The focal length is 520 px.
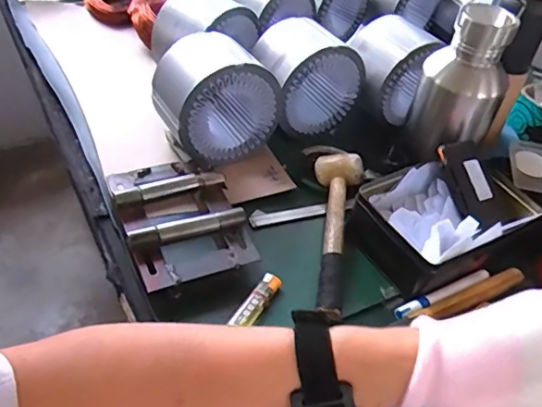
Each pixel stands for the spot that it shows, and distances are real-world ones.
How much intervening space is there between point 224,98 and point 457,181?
327 millimetres

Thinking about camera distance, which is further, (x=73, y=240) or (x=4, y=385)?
(x=73, y=240)

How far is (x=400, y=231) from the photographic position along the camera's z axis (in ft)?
2.053

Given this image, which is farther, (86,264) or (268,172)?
(86,264)

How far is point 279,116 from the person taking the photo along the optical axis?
758mm

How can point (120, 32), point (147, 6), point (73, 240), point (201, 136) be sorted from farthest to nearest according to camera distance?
point (73, 240), point (120, 32), point (147, 6), point (201, 136)

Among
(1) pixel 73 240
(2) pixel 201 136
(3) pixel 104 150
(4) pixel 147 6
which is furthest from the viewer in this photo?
(1) pixel 73 240

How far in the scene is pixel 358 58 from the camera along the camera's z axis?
79.3 centimetres

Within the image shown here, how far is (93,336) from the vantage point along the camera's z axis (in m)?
0.318

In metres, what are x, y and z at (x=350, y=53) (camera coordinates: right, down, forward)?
(0.117, -0.222, 0.775)

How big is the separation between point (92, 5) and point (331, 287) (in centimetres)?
79.0

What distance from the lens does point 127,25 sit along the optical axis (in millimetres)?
1125

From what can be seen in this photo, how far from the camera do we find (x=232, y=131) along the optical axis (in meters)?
0.738

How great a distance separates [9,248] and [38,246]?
0.080 m

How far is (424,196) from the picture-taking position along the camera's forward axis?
698 mm

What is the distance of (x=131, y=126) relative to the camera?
4.650 feet

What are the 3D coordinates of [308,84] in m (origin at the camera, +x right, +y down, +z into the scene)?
(0.055, -0.175, 0.774)

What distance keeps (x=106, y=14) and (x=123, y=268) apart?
656mm

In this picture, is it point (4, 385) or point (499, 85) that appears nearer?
point (4, 385)

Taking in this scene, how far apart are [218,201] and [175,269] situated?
114 millimetres

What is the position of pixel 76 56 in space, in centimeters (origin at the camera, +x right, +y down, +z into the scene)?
(-42.9, -32.3, 115.5)

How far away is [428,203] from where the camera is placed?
27.06 inches

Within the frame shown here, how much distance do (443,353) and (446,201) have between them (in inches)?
17.24
